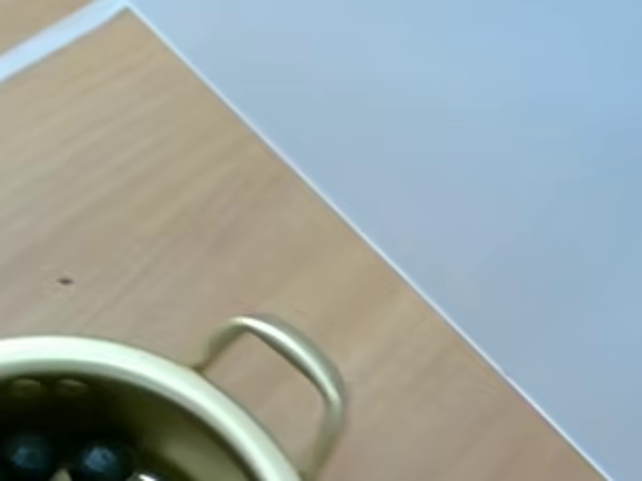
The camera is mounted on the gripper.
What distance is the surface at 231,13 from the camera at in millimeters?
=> It's roughly 362 millimetres from the lens.
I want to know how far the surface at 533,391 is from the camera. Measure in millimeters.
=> Approximately 353 millimetres.
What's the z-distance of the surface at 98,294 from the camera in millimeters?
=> I'd say 342 millimetres.
